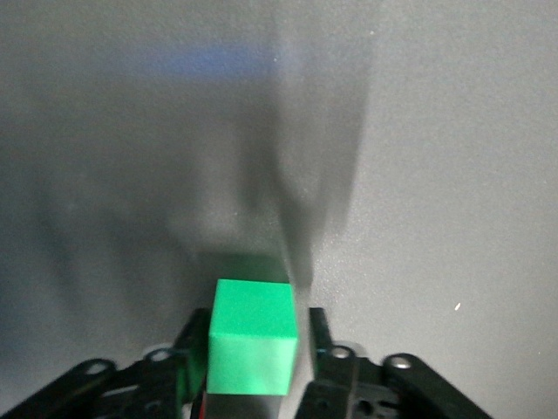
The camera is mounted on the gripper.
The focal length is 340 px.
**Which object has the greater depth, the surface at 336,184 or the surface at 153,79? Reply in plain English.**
The surface at 336,184 is further away.

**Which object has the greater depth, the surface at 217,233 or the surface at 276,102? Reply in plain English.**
The surface at 217,233 is further away.

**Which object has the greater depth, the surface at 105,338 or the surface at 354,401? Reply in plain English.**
The surface at 105,338 is further away.

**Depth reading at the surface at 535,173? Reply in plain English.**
Depth: 5.6 inches.

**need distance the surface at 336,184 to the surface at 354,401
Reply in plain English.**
roughly 3.1 inches

